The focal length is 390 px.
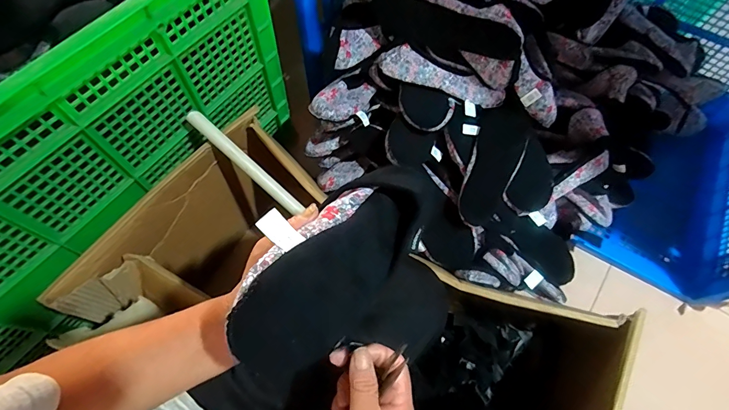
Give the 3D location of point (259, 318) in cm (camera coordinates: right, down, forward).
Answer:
(-7.6, 8.3, 28.7)

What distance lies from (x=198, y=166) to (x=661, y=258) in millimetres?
1032

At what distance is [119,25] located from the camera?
474mm

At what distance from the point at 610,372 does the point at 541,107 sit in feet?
1.57

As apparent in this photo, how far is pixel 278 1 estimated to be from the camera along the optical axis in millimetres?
1223

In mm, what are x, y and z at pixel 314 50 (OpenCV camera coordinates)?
(-111, -344, 874)

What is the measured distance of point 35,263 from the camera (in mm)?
581

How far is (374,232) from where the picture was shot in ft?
1.23

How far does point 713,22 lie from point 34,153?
4.436 ft

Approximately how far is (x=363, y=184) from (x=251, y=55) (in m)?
0.46

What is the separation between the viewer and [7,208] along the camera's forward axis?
50.2 centimetres

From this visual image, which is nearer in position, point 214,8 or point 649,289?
point 214,8

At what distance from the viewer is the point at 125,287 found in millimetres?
670

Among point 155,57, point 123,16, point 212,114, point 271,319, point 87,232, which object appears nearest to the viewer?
point 271,319

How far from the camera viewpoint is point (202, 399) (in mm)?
387

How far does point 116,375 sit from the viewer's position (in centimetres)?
32.2

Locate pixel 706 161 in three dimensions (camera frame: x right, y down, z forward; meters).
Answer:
(0.944, -0.119, 1.083)

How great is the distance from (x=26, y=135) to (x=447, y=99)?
64.6 centimetres

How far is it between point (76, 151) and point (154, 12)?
21.7 centimetres

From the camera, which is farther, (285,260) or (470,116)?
(470,116)

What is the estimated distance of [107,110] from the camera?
0.54 m

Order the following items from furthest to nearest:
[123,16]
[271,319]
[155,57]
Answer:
1. [155,57]
2. [123,16]
3. [271,319]

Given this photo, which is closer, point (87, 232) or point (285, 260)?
point (285, 260)
